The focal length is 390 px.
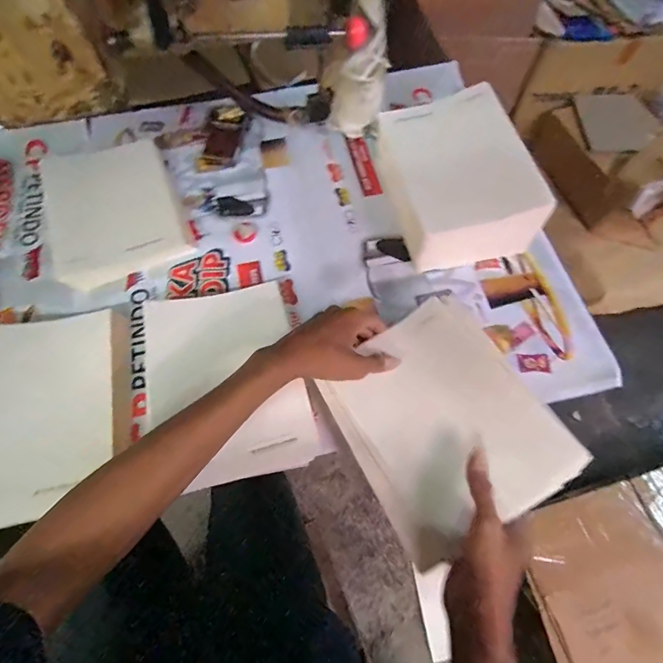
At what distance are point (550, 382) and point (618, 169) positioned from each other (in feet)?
4.082

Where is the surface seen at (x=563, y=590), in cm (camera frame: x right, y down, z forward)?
(53.8, 60.1, 89.5)

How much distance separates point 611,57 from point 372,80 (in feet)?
4.793

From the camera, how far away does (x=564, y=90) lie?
1495 mm

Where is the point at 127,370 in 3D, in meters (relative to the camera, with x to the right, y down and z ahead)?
(-0.249, 0.048, 0.471)

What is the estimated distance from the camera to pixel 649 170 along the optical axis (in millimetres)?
1227

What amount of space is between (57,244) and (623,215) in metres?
1.577

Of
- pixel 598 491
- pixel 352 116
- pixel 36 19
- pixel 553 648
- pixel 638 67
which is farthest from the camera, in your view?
pixel 638 67

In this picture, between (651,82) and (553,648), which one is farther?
(651,82)

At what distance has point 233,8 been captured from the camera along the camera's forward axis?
424 mm

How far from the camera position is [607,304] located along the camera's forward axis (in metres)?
1.298

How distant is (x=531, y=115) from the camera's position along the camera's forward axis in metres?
1.564

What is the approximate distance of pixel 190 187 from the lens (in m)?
0.591

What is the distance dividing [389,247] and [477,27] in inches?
43.33

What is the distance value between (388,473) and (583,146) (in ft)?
5.086

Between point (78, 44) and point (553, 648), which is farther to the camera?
point (553, 648)

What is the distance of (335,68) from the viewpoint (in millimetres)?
520

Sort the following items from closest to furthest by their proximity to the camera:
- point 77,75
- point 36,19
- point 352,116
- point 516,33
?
point 36,19 < point 77,75 < point 352,116 < point 516,33

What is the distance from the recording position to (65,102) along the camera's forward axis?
376 millimetres

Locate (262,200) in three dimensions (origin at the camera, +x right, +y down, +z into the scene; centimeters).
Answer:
(-10.4, -19.9, 58.6)

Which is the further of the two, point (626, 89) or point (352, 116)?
point (626, 89)

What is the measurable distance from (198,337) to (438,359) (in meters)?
0.287

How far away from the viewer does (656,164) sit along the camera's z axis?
1.211m
